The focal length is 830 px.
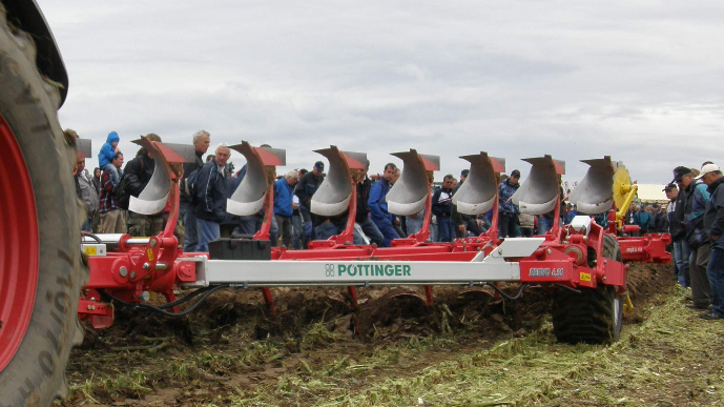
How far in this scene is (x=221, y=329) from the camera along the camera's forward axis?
6716 mm

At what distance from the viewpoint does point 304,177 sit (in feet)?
39.8

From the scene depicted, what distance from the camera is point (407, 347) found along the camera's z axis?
664 centimetres

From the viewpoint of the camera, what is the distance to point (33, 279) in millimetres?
2450

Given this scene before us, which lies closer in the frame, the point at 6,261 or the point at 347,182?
the point at 6,261

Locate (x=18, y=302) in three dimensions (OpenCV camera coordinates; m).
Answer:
(-1.01, 0.29, 2.43)

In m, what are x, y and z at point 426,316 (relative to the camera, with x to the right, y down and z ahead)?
(0.58, 1.02, 7.54)

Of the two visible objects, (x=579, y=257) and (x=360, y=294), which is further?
(x=360, y=294)

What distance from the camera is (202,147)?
7.96 meters

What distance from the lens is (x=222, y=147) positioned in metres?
8.01

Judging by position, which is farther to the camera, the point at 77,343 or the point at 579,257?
the point at 579,257

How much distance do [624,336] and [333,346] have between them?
9.20 feet

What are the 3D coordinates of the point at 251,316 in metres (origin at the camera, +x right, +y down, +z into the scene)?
(-0.93, 0.95, 7.00)

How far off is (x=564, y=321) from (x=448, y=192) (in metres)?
6.61

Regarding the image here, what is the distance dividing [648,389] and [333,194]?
3.52 metres

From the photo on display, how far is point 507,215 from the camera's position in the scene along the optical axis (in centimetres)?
1395

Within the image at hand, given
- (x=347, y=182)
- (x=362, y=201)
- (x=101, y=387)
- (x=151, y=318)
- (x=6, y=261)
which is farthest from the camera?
(x=362, y=201)

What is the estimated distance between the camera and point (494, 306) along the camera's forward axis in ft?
25.8

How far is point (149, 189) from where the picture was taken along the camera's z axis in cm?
609

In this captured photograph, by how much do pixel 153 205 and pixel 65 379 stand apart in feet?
11.5

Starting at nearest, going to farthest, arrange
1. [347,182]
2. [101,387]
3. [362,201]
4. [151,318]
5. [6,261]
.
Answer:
1. [6,261]
2. [101,387]
3. [151,318]
4. [347,182]
5. [362,201]

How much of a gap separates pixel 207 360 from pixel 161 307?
83 centimetres

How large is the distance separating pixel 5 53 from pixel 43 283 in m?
0.68
